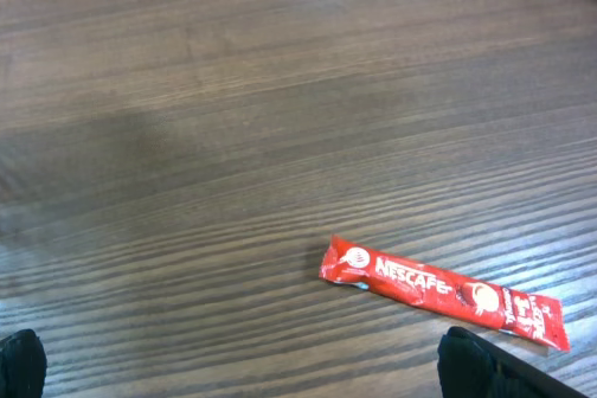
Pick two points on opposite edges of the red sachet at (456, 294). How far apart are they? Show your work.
Real span: about 15.4 cm
Endpoints: (324, 255), (563, 326)
Apparent span = sqrt((563 - 324)^2 + (326 - 255)^2) = 249 px
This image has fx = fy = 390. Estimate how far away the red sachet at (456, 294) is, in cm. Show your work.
Depth = focal length * real span / apparent span = 390 * 15.4 / 249 = 24.1 cm
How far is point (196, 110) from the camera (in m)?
0.32
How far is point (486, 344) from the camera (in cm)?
8.1
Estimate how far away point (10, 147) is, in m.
0.30
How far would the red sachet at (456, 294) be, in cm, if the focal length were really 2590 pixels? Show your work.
Depth = focal length * real span / apparent span = 2590 * 15.4 / 249 = 160.2 cm
